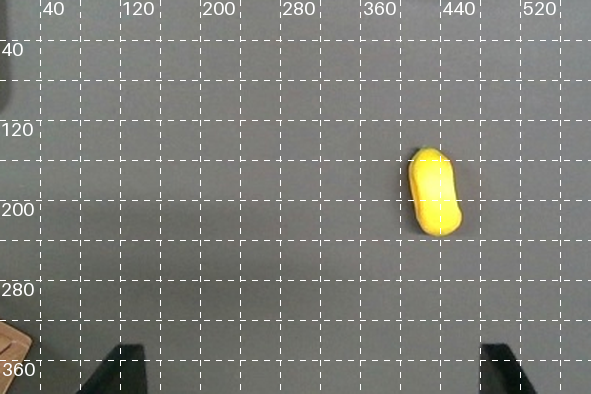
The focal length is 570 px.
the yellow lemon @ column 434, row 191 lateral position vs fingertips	94 millimetres right
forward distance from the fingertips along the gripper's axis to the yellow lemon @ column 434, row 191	375 millimetres
